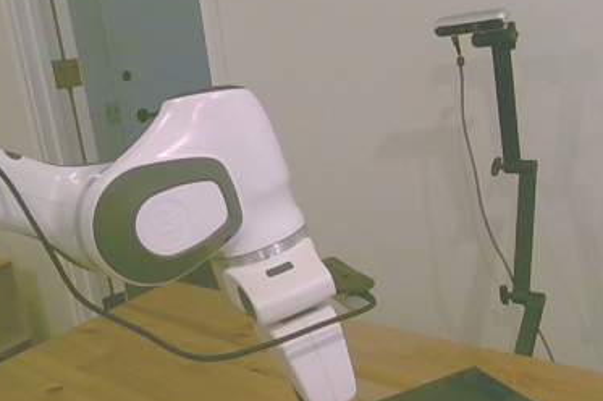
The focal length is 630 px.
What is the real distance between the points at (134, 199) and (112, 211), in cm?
1.7
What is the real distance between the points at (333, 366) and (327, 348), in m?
0.014
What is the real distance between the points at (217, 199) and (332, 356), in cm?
14.1
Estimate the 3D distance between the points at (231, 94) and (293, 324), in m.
0.179
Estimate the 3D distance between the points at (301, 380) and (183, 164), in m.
0.177
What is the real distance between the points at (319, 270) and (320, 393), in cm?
8.9
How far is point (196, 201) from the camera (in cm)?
44.6
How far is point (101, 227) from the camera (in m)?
0.431
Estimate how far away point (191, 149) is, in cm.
46.6
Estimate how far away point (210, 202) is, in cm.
45.2
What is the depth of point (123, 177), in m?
0.438
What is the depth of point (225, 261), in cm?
50.4
